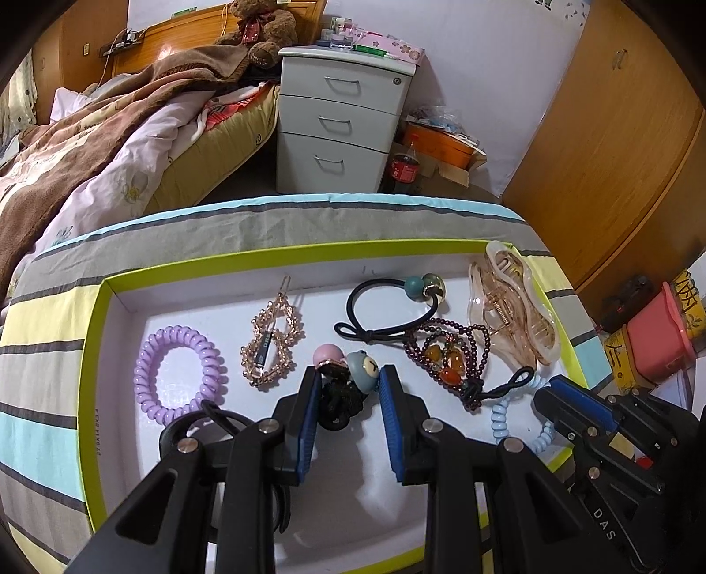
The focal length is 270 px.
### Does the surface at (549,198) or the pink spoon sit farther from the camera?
The camera can't see the pink spoon from here.

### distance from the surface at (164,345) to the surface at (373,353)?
11.6 cm

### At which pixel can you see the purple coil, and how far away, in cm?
(181,371), 11.9 cm

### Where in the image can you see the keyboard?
This photo doesn't show any keyboard.

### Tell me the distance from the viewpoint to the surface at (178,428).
8.7 cm

